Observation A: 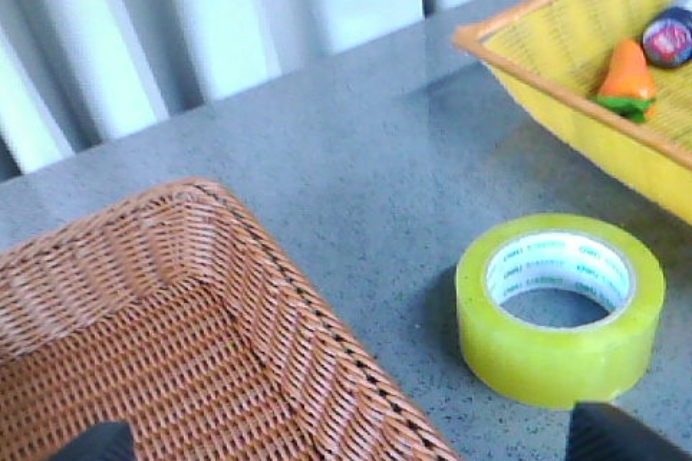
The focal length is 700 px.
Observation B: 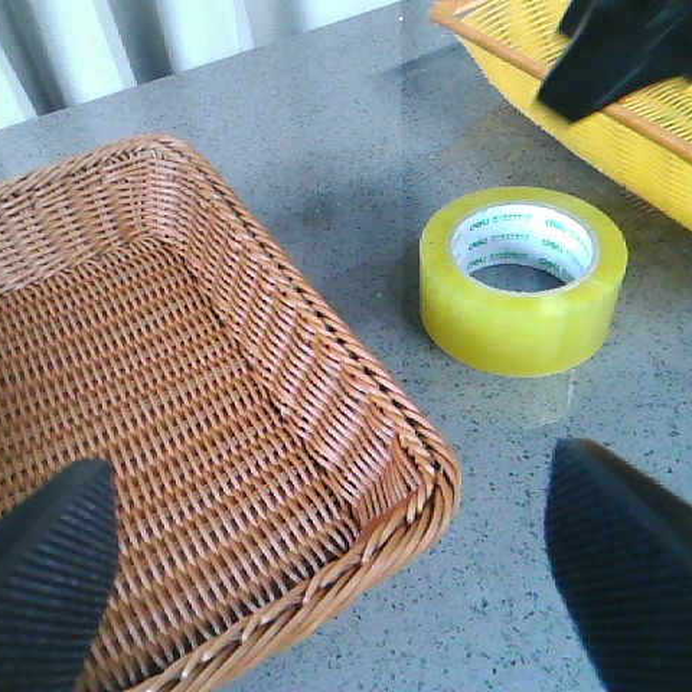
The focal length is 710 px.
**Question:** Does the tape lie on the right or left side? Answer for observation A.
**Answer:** right

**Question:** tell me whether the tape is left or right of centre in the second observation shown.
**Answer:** right

